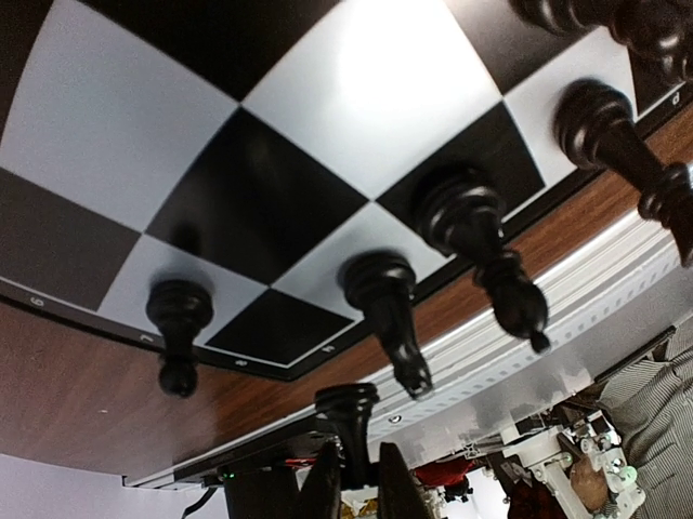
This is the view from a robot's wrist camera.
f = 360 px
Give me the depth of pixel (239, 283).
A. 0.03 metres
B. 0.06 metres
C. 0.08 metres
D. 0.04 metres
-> C. 0.08 metres
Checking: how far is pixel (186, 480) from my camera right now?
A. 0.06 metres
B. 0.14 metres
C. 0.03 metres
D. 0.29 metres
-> D. 0.29 metres
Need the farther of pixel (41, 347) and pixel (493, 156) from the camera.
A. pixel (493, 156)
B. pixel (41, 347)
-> B. pixel (41, 347)
